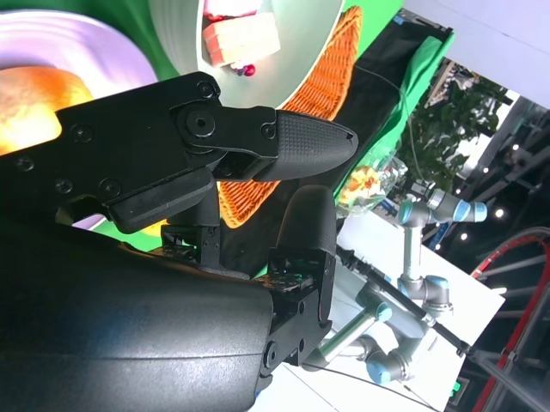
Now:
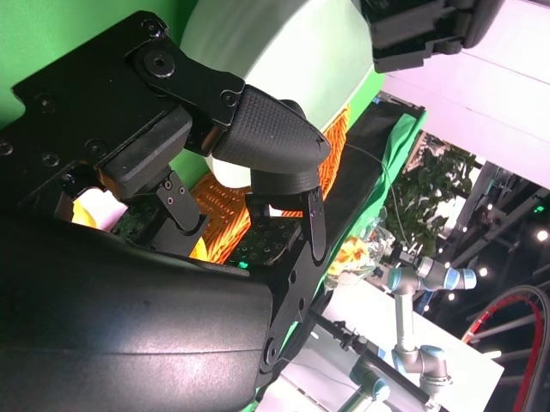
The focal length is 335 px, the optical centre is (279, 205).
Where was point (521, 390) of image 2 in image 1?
[520, 323]
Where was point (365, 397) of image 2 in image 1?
[368, 317]
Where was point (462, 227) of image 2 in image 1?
[483, 168]
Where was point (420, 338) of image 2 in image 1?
[426, 269]
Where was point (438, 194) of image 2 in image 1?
[461, 131]
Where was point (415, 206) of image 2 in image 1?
[435, 144]
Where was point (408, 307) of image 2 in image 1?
[417, 240]
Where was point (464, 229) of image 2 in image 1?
[485, 170]
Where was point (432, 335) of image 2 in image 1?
[439, 267]
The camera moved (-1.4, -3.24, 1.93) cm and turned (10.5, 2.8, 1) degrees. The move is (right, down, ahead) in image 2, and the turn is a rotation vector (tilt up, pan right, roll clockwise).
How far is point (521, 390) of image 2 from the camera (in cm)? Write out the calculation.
In image 1: (520, 323)
Lens distortion: small
With the camera's turn undone = (520, 323) rotated by (-10.5, -2.8, -1) degrees = (517, 387)
Disparity in x = 517 − 521 = -4 px, too small to triangulate
Depth ≈ 338.9 cm
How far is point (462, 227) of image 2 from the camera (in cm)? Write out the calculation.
In image 1: (483, 168)
Lens distortion: small
With the camera's turn undone = (483, 168) rotated by (-10.5, -2.8, -1) degrees = (460, 226)
Disparity in x = 460 − 462 = -2 px, too small to triangulate
Depth ≈ 509.2 cm
